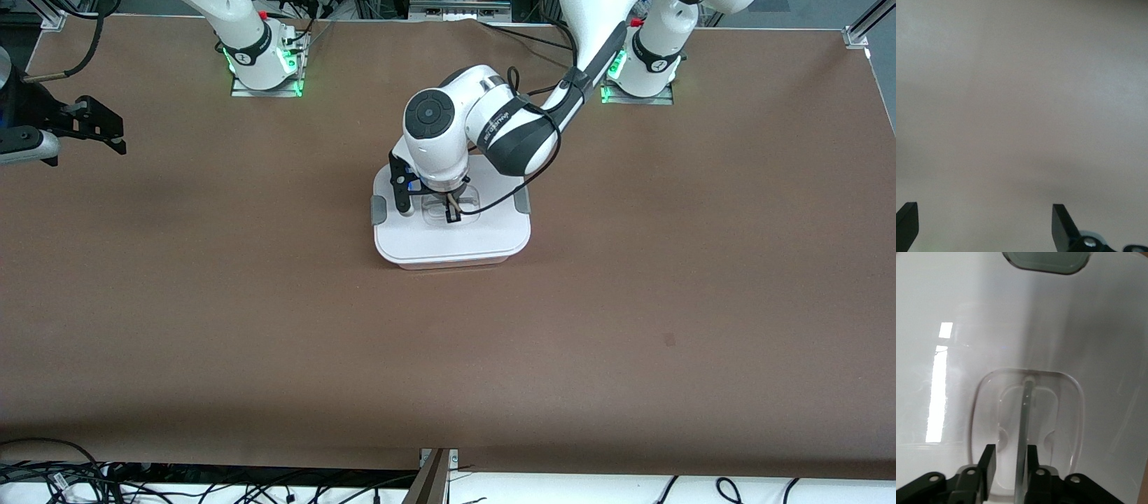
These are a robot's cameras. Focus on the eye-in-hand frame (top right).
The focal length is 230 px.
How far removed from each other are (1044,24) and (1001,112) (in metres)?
0.24

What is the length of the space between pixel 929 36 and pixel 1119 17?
0.47 meters

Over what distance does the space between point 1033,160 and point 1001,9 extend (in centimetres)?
39.5

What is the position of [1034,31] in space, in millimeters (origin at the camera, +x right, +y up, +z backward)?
(30, 235, -569)

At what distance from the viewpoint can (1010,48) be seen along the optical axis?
1.869 ft

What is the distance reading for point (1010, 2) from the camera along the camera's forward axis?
55.0cm

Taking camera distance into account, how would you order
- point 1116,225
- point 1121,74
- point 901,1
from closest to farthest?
point 901,1, point 1121,74, point 1116,225

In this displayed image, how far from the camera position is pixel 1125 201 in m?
0.69

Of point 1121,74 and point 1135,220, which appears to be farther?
point 1135,220

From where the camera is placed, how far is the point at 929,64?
1.807ft

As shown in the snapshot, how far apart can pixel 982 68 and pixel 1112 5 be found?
0.36 metres

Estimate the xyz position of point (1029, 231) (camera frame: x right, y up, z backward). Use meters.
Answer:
(0.020, -0.308, -0.666)

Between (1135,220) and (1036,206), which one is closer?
(1036,206)

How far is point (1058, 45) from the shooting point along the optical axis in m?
0.58

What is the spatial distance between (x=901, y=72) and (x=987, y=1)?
0.896 ft

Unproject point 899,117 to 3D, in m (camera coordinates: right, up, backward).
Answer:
(-0.317, 0.023, -0.564)

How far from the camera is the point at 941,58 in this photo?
55.2 cm

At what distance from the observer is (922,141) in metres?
0.58

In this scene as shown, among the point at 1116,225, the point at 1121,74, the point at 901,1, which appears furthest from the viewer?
the point at 1116,225

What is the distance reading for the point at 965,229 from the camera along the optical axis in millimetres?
641

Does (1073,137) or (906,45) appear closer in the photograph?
(906,45)

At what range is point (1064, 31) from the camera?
579 mm

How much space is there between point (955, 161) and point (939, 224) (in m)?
0.19
